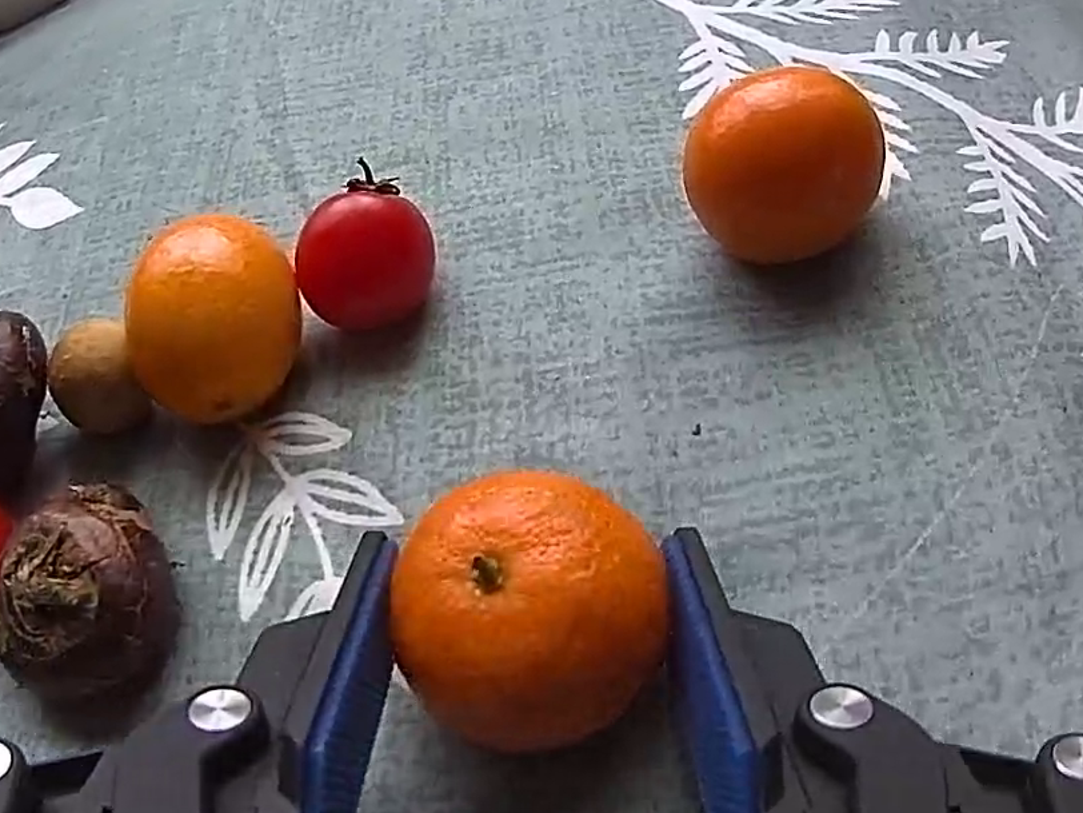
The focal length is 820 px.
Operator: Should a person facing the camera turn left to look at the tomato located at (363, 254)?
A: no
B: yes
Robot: A
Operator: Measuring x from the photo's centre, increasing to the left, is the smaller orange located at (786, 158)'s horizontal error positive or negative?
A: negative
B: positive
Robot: A
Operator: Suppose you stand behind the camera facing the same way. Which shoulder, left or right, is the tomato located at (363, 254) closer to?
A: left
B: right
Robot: A
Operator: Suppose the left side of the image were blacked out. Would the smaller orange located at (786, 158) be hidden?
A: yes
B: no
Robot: B
